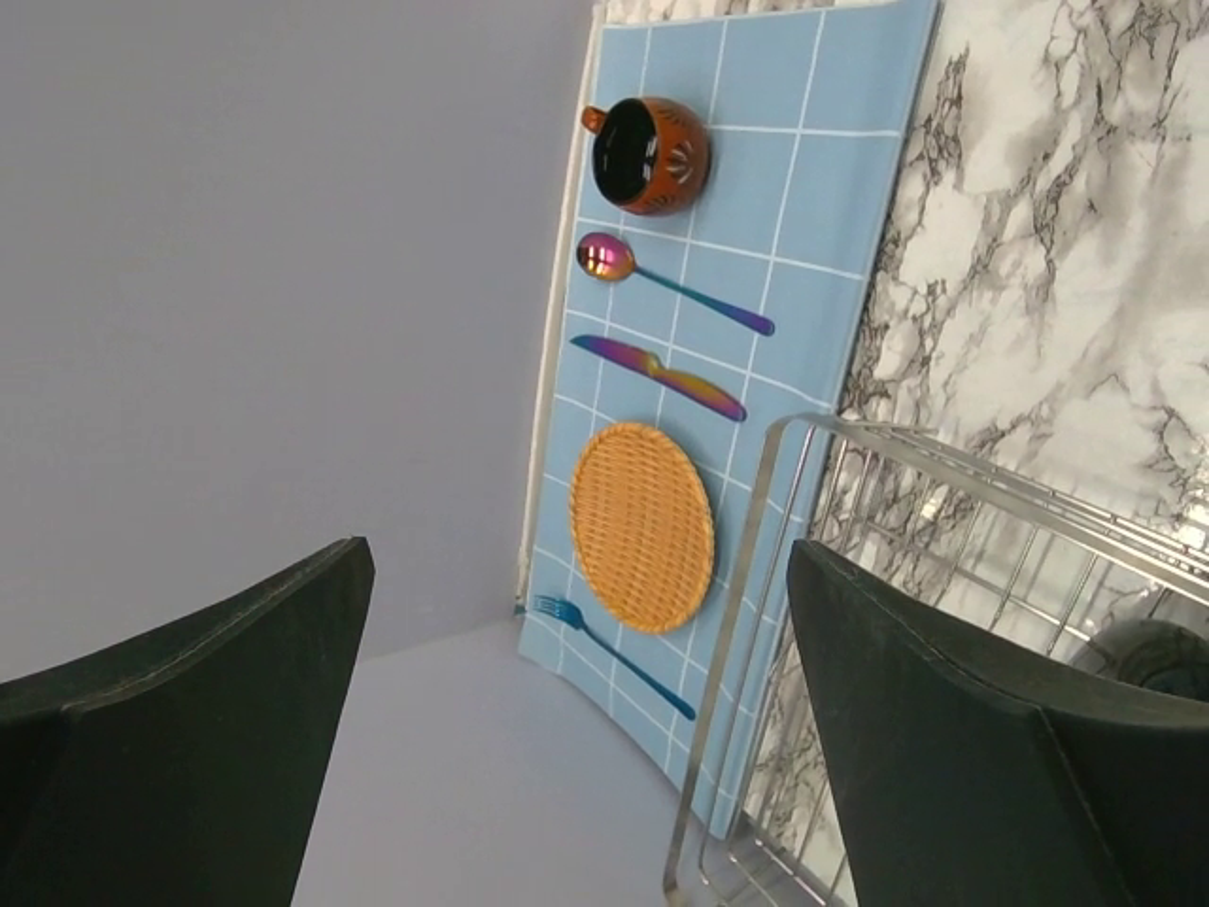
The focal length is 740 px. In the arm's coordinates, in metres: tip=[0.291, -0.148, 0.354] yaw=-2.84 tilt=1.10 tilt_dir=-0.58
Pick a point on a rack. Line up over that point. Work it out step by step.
Rack: at (1022, 558)
Spot straight below the gripper: (1136, 451)
Error right in the picture ≈ -0.049 m
Error up in the picture ≈ -0.063 m
Picture right, in the arm's axes = (cos(yaw), sin(yaw)) = (cos(-2.84), sin(-2.84)) = (-0.955, -0.297)
Picture up, in the arm's axes = (-sin(yaw), cos(yaw)) = (0.297, -0.955)
Move = error right · picture right + error up · picture up = -0.049 · (-0.955, -0.297) + (-0.063) · (0.297, -0.955) = (0.028, 0.075) m
Goal = tip + move = (0.291, -0.148) + (0.028, 0.075) = (0.319, -0.073) m
Length of the move = √(0.028² + 0.075²) = 0.080 m
Lined up before the move (within 0.02 m)? 0.080 ≥ 0.02, so no
